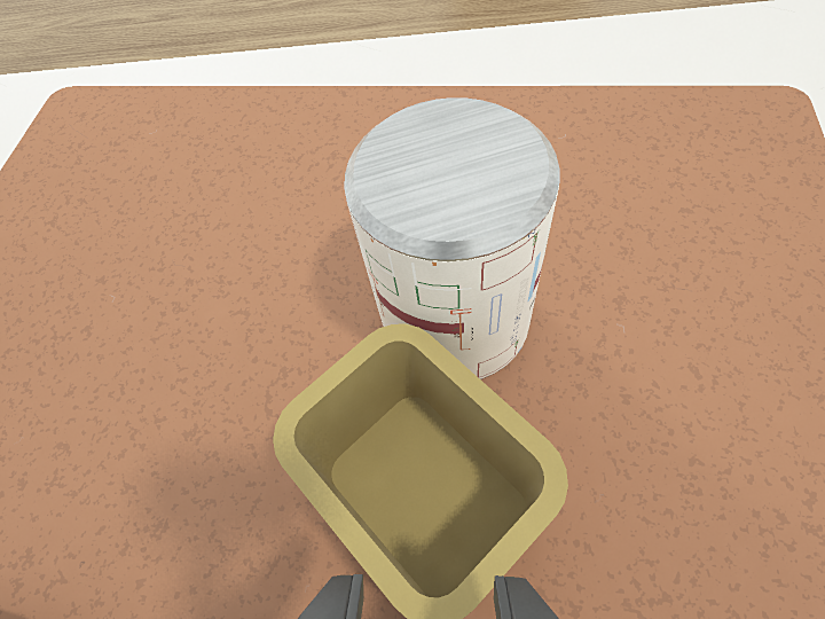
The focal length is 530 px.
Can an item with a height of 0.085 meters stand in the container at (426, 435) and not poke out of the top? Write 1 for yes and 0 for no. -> 0
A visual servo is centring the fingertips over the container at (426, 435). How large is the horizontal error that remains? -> around 0.041 meters
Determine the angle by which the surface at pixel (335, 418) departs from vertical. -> around 0 deg
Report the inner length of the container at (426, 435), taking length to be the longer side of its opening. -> around 0.075 meters
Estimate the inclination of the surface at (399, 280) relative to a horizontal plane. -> around 90 deg
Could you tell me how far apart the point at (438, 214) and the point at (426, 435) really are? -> around 0.111 meters
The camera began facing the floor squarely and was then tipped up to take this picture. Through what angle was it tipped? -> around 30 deg
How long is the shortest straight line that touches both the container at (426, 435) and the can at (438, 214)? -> around 0.004 meters
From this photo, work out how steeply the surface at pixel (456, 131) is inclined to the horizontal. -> around 0 deg
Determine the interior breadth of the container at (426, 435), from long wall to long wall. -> around 0.055 meters
